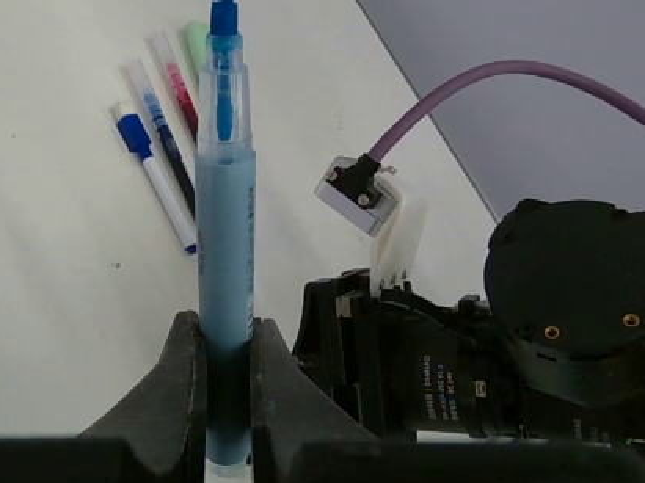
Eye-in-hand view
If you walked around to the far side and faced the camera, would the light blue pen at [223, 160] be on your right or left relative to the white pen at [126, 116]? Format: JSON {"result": "left"}
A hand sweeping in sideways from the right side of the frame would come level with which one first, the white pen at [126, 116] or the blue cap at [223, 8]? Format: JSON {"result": "the blue cap"}
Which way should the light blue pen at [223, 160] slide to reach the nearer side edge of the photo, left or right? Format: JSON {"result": "left"}
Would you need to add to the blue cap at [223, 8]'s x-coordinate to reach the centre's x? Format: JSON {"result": "yes"}
